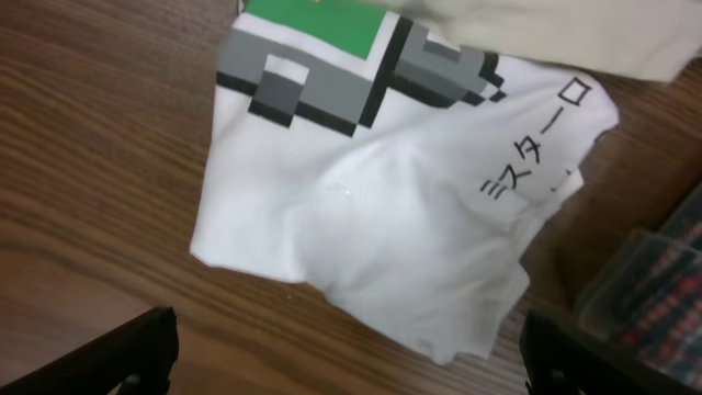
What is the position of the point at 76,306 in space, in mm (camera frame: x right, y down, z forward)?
(-180, 71, 230)

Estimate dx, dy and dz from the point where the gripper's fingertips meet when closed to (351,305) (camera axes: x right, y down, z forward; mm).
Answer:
(1, 21, 85)

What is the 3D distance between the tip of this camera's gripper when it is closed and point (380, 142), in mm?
84

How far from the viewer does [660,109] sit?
0.186m

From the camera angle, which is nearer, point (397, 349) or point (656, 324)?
point (656, 324)

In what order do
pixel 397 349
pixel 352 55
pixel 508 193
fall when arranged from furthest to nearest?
pixel 397 349 > pixel 508 193 > pixel 352 55

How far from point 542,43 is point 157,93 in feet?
0.594

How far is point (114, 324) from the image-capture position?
9.24 inches

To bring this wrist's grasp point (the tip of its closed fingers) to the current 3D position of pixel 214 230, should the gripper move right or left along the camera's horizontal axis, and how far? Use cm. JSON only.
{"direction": "left", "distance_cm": 6.2}

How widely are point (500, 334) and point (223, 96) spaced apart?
0.218 meters

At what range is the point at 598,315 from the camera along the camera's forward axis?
207 millimetres

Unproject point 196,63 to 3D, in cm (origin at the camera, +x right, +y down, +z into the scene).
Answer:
(-7.7, -6.7, 17.6)

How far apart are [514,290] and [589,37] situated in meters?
0.122

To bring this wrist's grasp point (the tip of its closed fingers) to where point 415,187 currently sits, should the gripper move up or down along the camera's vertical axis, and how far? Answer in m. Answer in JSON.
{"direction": "up", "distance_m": 0.039}

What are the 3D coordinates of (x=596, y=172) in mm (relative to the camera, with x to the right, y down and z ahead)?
(137, -14, 197)

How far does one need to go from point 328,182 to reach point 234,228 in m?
0.048

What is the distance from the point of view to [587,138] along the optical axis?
0.158 meters

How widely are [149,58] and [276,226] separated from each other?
106 millimetres

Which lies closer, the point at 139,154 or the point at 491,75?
the point at 491,75

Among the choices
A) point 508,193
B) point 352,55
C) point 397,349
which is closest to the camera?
point 352,55

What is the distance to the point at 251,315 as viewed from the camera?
0.230 metres

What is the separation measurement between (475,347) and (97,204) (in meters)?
0.228

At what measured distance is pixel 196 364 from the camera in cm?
24.5

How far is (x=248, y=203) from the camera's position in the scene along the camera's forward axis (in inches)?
6.29

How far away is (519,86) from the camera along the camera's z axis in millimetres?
151

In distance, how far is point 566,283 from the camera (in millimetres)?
219
